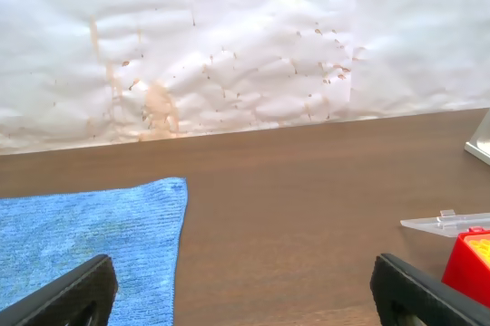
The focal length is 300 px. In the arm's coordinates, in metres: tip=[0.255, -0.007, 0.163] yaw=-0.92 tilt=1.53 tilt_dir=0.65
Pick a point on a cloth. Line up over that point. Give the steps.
Cloth: at (71, 240)
Where the gripper would land: below the picture
Error right in the picture ≈ -0.233 m
Error up in the picture ≈ 0.195 m
Picture right, in the arm's axes = (cos(yaw), sin(yaw)) = (cos(-0.92), sin(-0.92)) = (0.606, -0.796)
Picture up, in the arm's axes = (-sin(yaw), cos(yaw)) = (0.796, 0.606)
Move = error right × picture right + error up × picture up = -0.233 × (0.606, -0.796) + 0.195 × (0.796, 0.606) = (0.014, 0.304) m
New position = tip + move = (0.255, -0.007) + (0.014, 0.304) = (0.269, 0.297) m
Distance to move = √(0.014² + 0.304²) = 0.304 m
Lined up already (within 0.02 m)? 0.304 ≥ 0.02, so no
